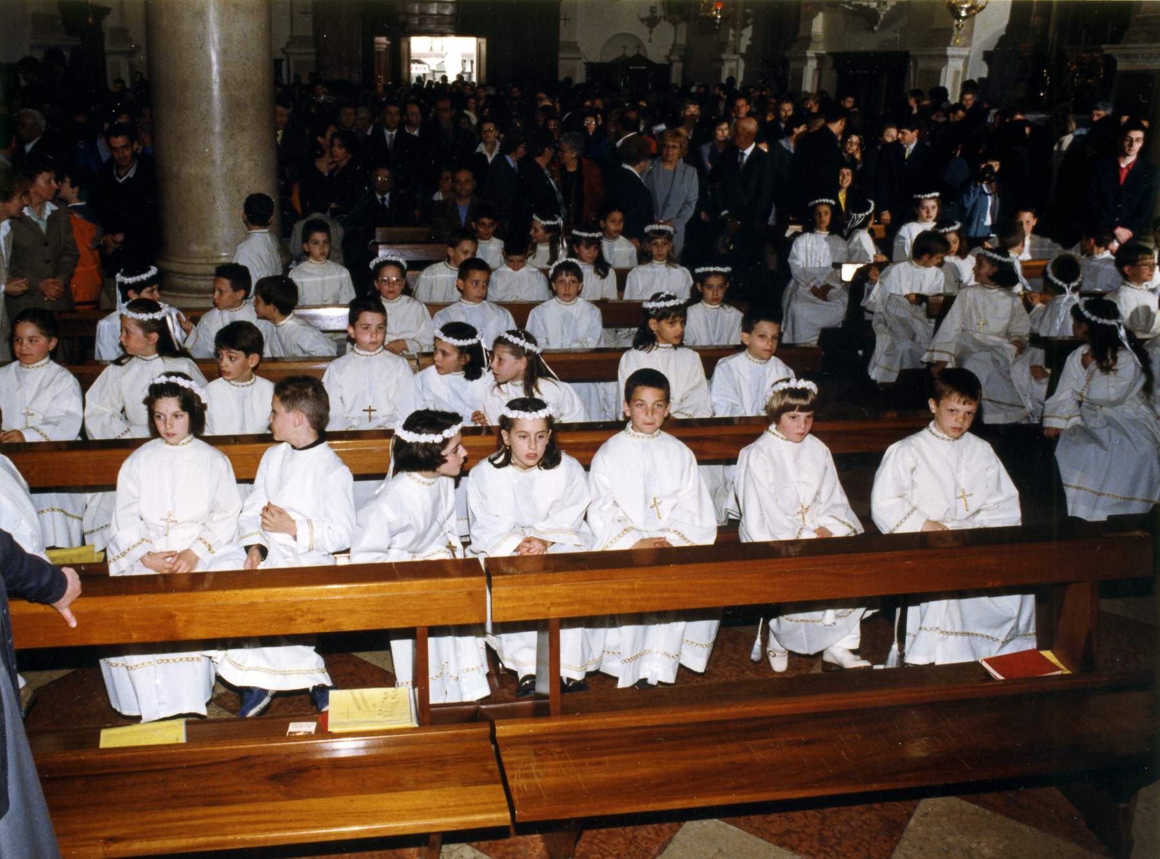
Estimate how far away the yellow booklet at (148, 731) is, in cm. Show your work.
Edge pixels: (99, 737), (186, 730)
True size ≈ 25.9 cm
Size in the image = √((186 - 99)² + (737 - 730)²) = 87 px
Focal length ≈ 1010 px
Depth = focal length × true size / size in the image = 1010 × 25.9 / 87 = 300.7 cm
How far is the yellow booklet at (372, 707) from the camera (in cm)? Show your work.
Edge pixels: (326, 712), (415, 707)
True size ≈ 27.3 cm
Size in the image = √((415 - 326)² + (712 - 707)²) = 89 px
Depth = focal length × true size / size in the image = 1010 × 27.3 / 89 = 309.8 cm
